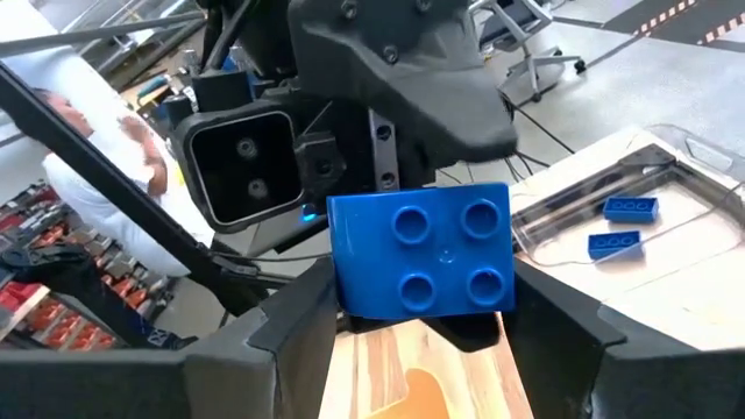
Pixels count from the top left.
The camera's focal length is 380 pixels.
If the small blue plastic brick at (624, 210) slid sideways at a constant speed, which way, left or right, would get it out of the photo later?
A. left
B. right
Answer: A
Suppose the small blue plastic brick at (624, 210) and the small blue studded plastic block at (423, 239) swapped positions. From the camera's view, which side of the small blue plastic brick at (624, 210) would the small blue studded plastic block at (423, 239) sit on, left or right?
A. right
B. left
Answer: A
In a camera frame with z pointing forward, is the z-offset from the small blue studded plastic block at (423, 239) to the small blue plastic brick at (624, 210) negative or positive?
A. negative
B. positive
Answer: B
